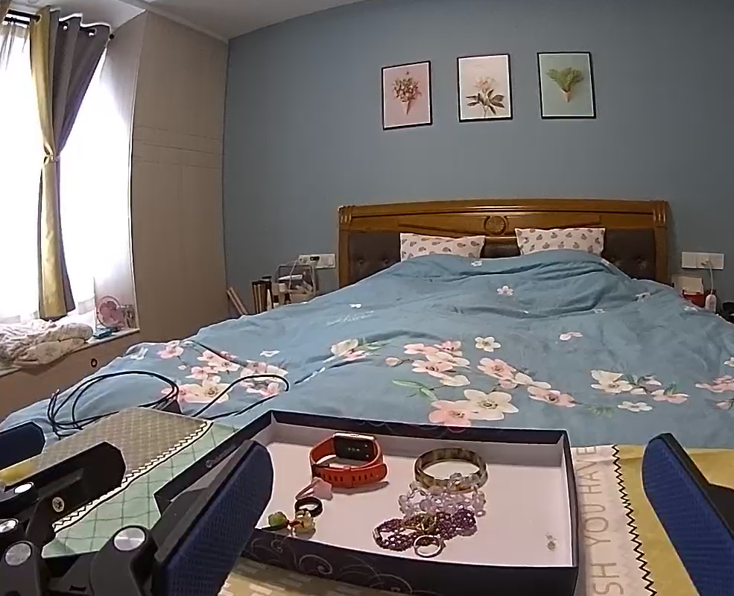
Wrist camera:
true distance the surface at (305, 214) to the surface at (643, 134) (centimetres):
204.2
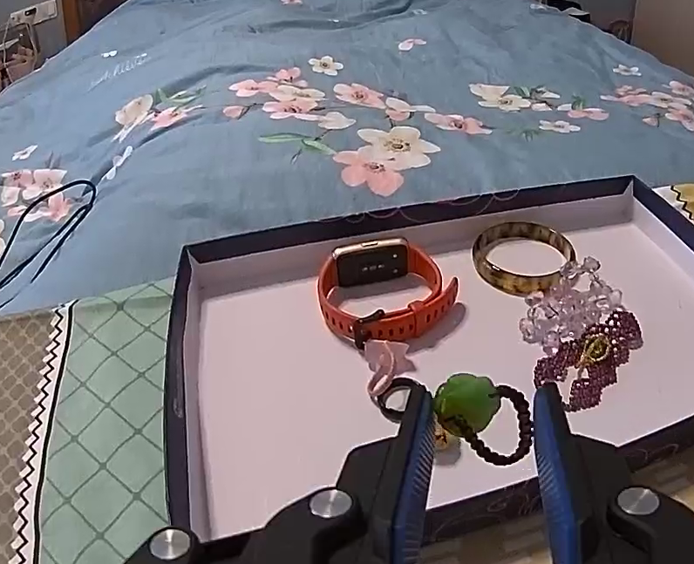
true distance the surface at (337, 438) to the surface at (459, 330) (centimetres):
8.7
